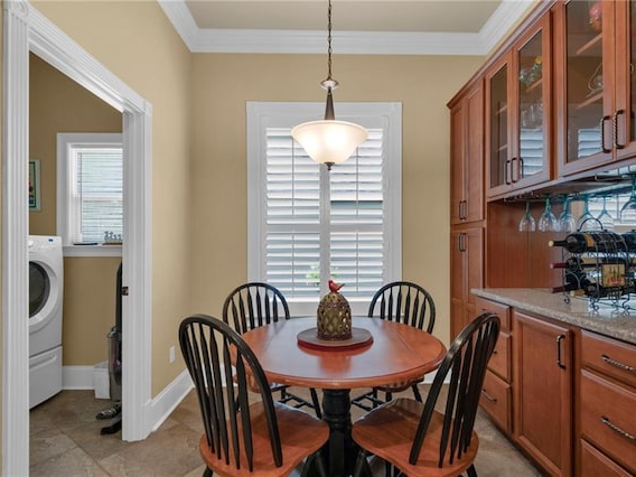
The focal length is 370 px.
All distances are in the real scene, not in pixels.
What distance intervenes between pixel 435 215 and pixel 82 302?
317cm

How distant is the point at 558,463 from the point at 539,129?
5.65 feet

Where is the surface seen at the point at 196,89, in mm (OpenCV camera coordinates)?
(-1076, -1327, 3296)

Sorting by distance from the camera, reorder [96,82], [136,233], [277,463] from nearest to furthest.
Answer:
1. [277,463]
2. [96,82]
3. [136,233]

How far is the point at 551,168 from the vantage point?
1.95 meters

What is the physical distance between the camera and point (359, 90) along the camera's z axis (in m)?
3.28

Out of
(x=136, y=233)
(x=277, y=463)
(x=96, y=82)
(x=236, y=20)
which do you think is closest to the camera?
(x=277, y=463)

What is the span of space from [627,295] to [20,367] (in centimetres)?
266

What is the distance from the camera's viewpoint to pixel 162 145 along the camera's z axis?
2721mm

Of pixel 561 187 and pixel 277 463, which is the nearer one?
pixel 277 463

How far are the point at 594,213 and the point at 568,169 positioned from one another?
0.55 metres

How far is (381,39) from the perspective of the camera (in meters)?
3.20

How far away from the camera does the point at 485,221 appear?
2.58 meters

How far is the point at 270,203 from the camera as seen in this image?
3.27 metres

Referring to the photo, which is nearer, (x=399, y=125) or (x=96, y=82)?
(x=96, y=82)

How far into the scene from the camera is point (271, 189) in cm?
326

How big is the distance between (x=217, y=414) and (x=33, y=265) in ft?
7.91

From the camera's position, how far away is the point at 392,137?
10.6ft

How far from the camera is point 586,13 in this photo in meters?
1.72

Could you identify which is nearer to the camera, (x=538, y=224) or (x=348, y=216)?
(x=538, y=224)

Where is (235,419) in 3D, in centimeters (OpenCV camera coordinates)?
(-29, 64, 131)

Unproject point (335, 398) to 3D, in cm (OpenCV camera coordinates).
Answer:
(8, 76, 176)

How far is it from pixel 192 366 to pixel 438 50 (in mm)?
3221
